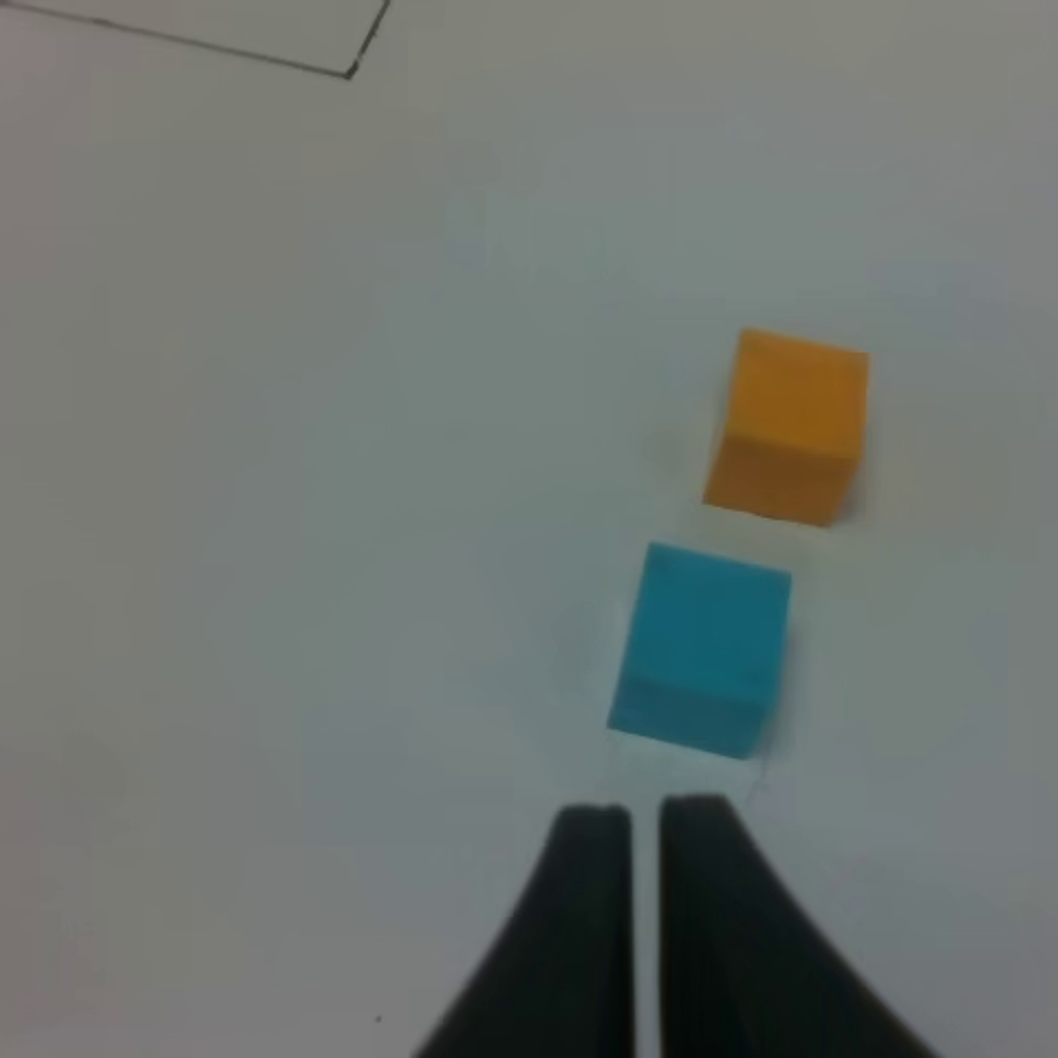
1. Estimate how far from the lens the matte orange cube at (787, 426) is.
I'd estimate 38.4 cm.
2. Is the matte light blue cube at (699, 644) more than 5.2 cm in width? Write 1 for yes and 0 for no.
0
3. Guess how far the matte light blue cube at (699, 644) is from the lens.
I'd estimate 34.7 cm.
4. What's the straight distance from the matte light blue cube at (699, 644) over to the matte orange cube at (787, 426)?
roughly 7.6 cm
